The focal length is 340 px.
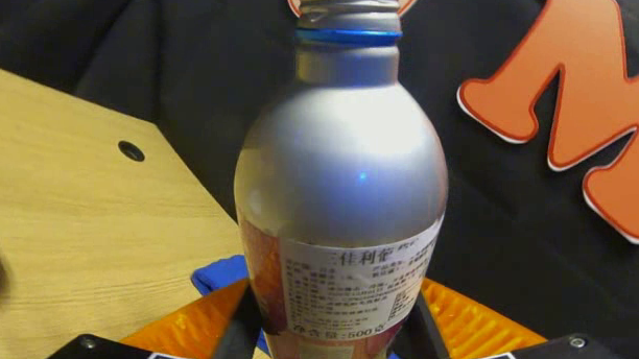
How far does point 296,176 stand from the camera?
7.7 cm

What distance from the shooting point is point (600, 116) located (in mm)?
275

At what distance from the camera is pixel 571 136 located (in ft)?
0.963

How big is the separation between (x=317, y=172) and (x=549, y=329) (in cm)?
43.1

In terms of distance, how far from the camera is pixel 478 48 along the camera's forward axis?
348 millimetres

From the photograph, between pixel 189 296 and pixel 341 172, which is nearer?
pixel 341 172

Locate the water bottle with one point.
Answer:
[340, 171]

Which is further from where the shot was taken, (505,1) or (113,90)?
(113,90)

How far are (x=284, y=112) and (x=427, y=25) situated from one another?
39.0 centimetres

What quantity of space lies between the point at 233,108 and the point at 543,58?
1.549ft

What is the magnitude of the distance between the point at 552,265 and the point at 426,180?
1.170ft

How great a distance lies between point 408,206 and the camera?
0.078 meters

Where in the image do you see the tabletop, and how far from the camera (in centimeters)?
(77, 200), 29.1 centimeters

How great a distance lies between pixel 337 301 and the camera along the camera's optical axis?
9.1cm

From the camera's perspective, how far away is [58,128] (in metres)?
0.362

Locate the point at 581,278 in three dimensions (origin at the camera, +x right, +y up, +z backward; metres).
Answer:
(0.302, -0.146, -0.291)

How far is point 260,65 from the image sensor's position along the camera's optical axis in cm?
50.1

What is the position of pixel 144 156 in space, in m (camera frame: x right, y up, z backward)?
(-0.278, 0.034, -0.481)

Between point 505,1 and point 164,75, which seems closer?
point 505,1
